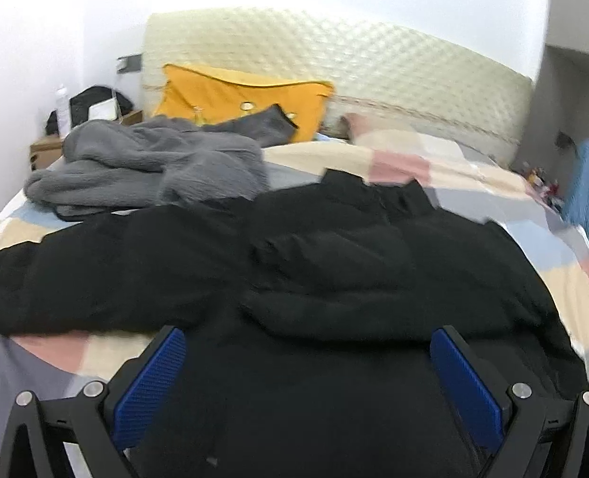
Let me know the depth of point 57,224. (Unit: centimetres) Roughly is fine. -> 44 cm
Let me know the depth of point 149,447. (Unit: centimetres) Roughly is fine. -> 17 cm
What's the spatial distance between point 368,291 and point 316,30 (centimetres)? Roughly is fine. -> 101 cm
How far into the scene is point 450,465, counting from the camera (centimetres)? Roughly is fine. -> 15 cm
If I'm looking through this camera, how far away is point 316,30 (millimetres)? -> 873 mm
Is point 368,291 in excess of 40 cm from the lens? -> no
